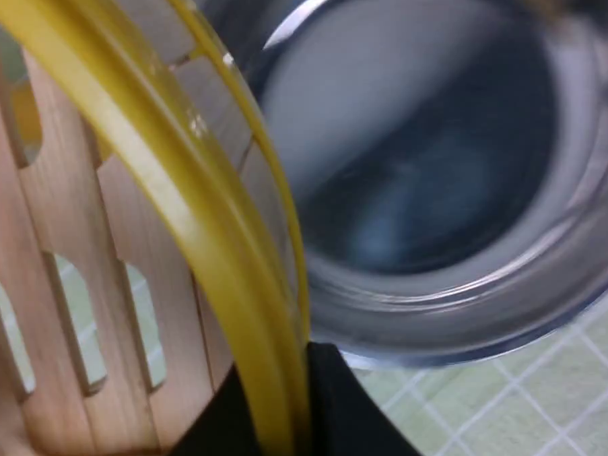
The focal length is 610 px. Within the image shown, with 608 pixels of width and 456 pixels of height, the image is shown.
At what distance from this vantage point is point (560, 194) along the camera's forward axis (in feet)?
1.135

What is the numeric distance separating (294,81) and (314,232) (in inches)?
3.35

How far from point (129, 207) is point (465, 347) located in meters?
0.272

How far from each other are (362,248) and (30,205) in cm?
25.5

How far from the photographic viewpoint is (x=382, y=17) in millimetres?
326

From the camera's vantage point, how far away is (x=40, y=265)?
0.384 ft

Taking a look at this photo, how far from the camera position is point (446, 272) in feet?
1.149

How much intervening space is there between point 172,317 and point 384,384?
26.4cm

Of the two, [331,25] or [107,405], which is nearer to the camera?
[107,405]

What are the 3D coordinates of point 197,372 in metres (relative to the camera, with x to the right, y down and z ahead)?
(-0.021, 0.029, 0.120)

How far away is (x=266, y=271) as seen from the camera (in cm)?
7.5

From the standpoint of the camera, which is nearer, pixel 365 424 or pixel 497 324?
pixel 365 424

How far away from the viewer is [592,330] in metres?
0.353

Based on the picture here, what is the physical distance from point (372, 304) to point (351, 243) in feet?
0.123

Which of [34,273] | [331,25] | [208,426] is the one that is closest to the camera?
[208,426]

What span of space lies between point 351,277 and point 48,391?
0.241m

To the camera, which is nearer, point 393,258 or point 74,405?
point 74,405

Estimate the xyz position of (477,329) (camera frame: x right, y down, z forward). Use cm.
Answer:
(9.7, 5.7, 34.5)

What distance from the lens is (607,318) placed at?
35.3cm

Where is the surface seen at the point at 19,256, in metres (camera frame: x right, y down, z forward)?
(-0.056, 0.006, 0.117)

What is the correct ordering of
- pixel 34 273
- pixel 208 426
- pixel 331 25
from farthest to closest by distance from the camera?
1. pixel 331 25
2. pixel 34 273
3. pixel 208 426

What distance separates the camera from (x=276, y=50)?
32.4 centimetres

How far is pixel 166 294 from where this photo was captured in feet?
0.382
